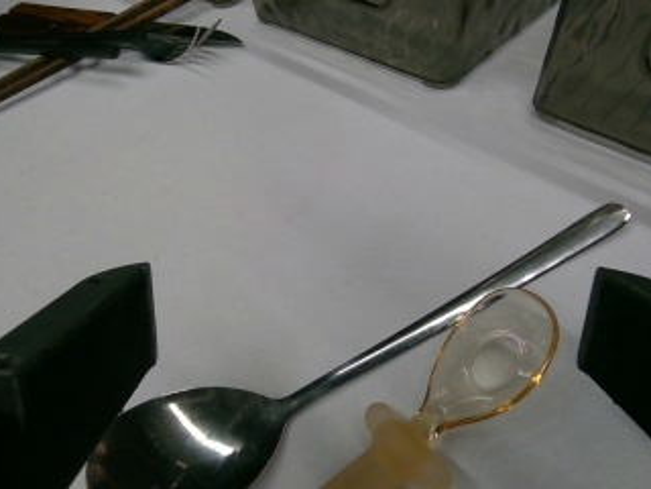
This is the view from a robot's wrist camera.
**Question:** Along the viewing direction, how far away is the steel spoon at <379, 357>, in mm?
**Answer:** Maybe 137 mm.

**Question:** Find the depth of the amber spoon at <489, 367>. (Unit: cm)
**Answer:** Looks like 12.7 cm.

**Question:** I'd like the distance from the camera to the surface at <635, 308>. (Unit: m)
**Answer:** 0.077 m from the camera.

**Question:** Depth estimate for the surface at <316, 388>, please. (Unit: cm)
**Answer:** 13.3 cm.

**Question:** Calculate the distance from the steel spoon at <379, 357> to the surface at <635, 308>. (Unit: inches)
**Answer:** Just about 2.9 in.

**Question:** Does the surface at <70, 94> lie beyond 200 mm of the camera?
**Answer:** yep

